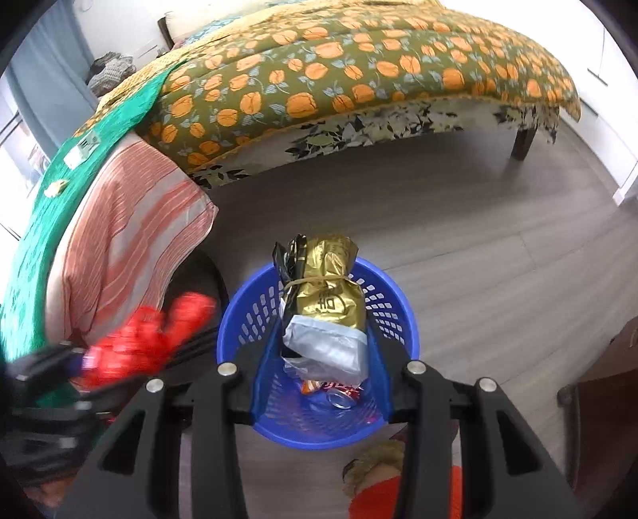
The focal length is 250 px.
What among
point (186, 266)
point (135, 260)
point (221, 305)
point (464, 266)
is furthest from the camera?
point (186, 266)

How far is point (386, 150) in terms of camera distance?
747 mm

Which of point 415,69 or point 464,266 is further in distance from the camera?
point 464,266

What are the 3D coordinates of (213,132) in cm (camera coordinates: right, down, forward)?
(-19.1, -23.9, 37.0)

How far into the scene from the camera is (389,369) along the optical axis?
0.078 meters

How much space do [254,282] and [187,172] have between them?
0.316m

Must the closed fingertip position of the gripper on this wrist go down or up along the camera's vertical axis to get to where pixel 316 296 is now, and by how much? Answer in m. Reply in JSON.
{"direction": "up", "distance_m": 0.021}

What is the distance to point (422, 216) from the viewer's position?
2.013 feet

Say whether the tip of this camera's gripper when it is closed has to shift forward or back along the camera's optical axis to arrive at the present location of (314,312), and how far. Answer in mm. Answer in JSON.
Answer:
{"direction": "back", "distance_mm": 19}

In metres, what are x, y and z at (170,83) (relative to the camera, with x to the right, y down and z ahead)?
(-0.313, -0.378, 0.337)

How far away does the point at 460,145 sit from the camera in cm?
71.3

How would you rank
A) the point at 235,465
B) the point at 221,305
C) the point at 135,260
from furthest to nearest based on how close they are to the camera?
the point at 221,305, the point at 135,260, the point at 235,465

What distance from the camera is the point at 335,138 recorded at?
522mm

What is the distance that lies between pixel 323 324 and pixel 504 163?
955 mm

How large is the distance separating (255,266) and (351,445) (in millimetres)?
500

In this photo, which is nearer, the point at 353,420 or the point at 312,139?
the point at 353,420

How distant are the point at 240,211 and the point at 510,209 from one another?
0.850 m

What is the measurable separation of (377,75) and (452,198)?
439 mm

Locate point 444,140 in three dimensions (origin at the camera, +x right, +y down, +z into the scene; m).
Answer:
(0.464, -0.455, 0.734)

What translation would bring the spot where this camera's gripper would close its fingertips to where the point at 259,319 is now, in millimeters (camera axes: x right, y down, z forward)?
(-95, 52, 244)

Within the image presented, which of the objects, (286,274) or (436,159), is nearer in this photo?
(286,274)

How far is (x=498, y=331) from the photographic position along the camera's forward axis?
444 mm

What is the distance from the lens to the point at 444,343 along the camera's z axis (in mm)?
466

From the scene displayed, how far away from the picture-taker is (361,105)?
1.175 ft

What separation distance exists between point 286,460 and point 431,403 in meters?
0.546

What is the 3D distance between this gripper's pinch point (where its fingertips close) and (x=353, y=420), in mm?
252

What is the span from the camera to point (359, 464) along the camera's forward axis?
1.115 feet
